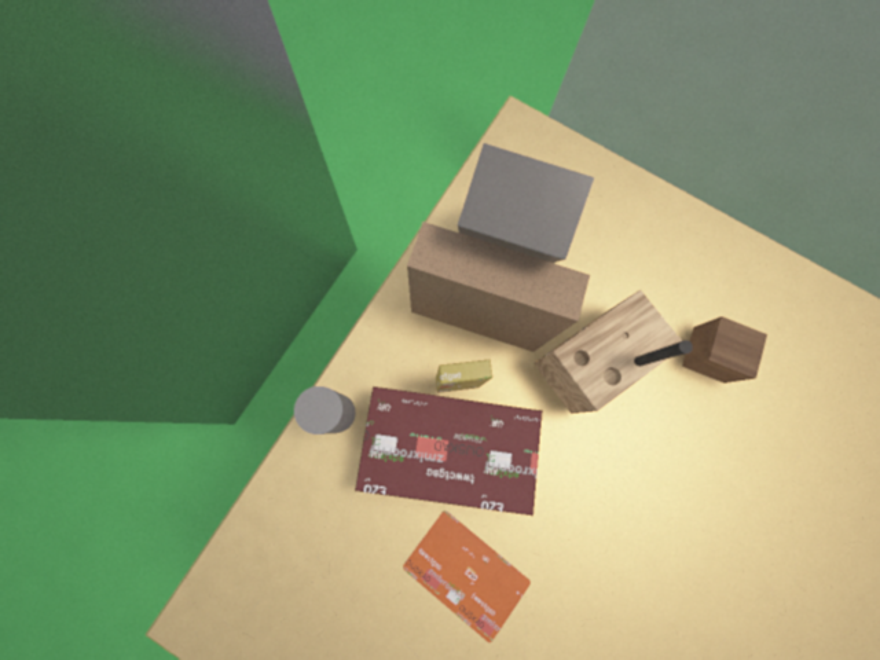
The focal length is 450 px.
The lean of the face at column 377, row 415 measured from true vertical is 90 degrees.
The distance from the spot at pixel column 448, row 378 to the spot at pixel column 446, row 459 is 3 inches.
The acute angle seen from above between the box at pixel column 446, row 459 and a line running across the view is 8 degrees.
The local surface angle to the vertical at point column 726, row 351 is 90 degrees.
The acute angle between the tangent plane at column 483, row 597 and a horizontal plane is 0 degrees.
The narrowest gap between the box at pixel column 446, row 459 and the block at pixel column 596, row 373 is 1 inch.
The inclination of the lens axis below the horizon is 77 degrees.
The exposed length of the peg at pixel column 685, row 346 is 2 inches.
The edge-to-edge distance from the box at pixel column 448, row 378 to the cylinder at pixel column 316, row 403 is 3 inches.
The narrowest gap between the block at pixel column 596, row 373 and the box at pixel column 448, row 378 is 2 inches.
